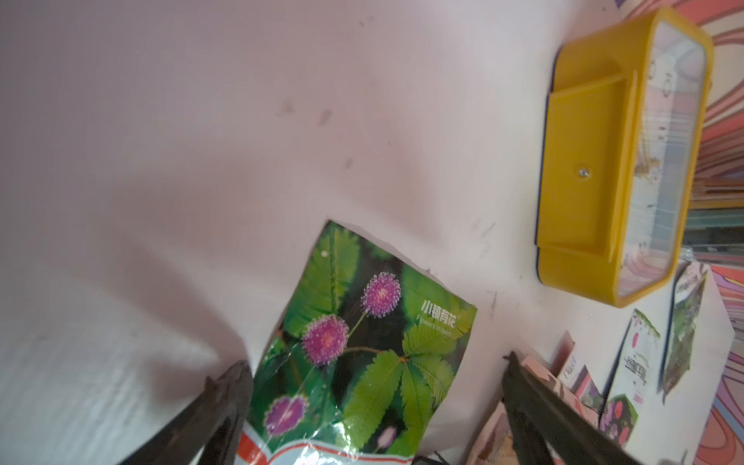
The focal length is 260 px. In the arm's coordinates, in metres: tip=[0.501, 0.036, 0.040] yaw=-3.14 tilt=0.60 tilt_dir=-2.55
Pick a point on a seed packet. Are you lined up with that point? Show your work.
Seed packet: at (355, 373)
Where the gripper would land if lowered straight down: (348, 344)
Offset right in the image ≈ 0.003 m
Offset up in the image ≈ -0.014 m
Image right, in the arm's axes = (cos(yaw), sin(yaw)) = (cos(-3.14), sin(-3.14)) = (-1.000, -0.002)
Image up, in the arm's axes = (-sin(yaw), cos(yaw)) = (0.002, -1.000)
Move = offset right * image right + offset up * image up = 0.003 * (-1.000, -0.002) + (-0.014) * (0.002, -1.000) = (-0.003, 0.014) m
Goal = tip + move = (0.501, 0.036) + (-0.003, 0.014) = (0.498, 0.050) m
Length of the move = sqrt((-0.003)^2 + 0.014^2) = 0.014 m
Lined up (within 0.02 m)? 0.014 < 0.02, so yes
